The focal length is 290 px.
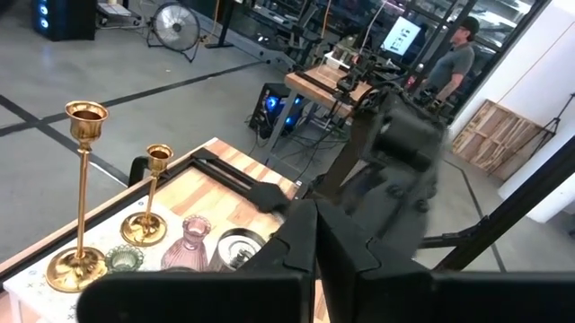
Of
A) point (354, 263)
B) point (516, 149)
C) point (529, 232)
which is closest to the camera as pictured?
point (354, 263)

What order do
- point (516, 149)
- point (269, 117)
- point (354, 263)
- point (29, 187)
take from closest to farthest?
point (354, 263)
point (29, 187)
point (269, 117)
point (516, 149)

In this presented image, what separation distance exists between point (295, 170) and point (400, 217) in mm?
2286

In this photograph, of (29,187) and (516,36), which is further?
(516,36)

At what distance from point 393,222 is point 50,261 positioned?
41.7 centimetres

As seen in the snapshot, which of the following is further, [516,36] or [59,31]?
[516,36]

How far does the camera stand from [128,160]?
207.7 cm

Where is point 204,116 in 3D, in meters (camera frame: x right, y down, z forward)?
(-0.885, -0.501, 3.028)

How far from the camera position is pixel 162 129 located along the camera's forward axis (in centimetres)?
254.1

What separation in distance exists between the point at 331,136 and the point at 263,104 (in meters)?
0.965

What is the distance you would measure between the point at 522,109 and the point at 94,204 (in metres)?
5.292

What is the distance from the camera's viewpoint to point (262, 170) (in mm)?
1000

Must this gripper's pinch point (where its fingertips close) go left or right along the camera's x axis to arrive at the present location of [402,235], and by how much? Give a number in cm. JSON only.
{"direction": "right", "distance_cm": 9.2}

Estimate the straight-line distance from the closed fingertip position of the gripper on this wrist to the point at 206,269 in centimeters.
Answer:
39.4

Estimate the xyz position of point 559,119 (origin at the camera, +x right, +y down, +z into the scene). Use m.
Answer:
(3.769, -0.622, 4.021)

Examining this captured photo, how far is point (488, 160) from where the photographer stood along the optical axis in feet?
15.890

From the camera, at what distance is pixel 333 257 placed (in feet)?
0.252

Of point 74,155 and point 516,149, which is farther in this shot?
point 516,149

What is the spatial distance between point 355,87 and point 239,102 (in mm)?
1979

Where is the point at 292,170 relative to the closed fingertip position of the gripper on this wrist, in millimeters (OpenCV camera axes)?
(16, 39, 2424)

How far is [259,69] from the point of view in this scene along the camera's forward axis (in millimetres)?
5069

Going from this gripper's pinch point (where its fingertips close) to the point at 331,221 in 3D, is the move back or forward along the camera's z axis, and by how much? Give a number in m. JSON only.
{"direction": "back", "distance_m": 0.024}

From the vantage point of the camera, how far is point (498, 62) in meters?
4.118

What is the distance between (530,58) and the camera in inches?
156.10

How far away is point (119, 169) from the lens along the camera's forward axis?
1.976 m

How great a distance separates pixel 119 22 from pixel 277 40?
234.3 centimetres

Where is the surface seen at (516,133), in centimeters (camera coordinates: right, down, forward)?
(357.9, -49.1, 454.3)
